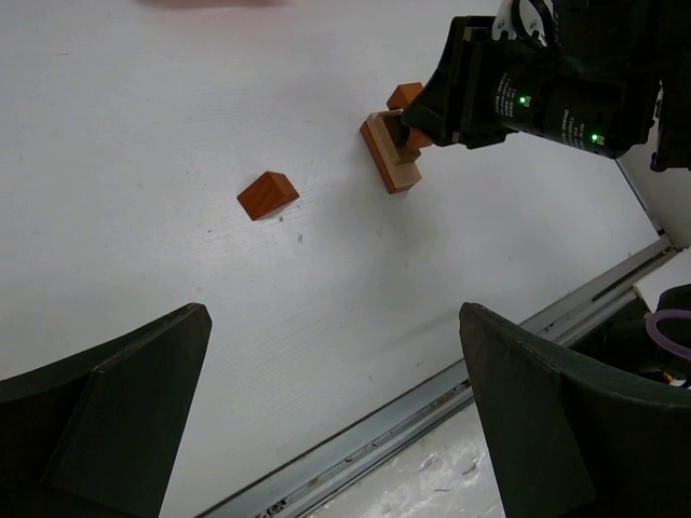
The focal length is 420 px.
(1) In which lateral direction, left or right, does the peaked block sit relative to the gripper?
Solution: With the gripper as reference, the peaked block sits to the left.
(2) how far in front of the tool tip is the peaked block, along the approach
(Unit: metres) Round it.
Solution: Moving straight along its axis, the tool tip reaches the level of the peaked block after 0.22 metres.
